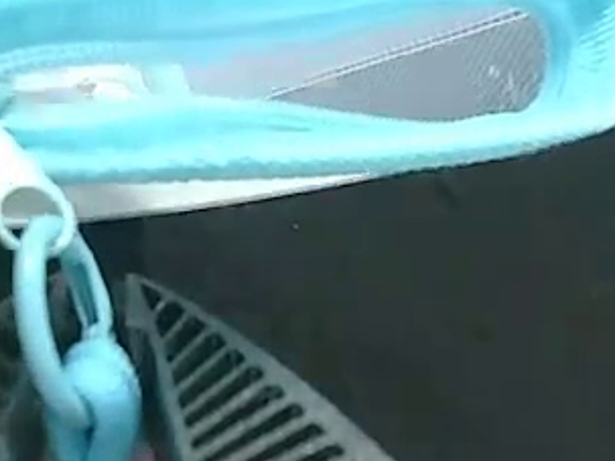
What's the depth to pixel [49, 348]? Reply in plain English. -> Pixel [49, 348] sits about 4 in away.
Of the two, pixel [350, 447] and pixel [80, 323], which is closest to the camera? Reply in plain English. -> Pixel [350, 447] is in front.
How far apart, point to point, are pixel [49, 348] and pixel [591, 366]? Reply in plain English. -> Roughly 12 in.
How far off is pixel [496, 336] from whoever took this picture? Reply in plain English. -> Around 14 in.
Can you tell how far pixel [591, 366] is from the camera? Reply in plain English. -> About 14 in from the camera.
what is distance of pixel [457, 285] to the camera
Reply in plain English. -> Pixel [457, 285] sits about 14 in away.
Can you measure pixel [350, 447] to pixel [496, 336]? Reply in plain English. -> That's roughly 10 in.
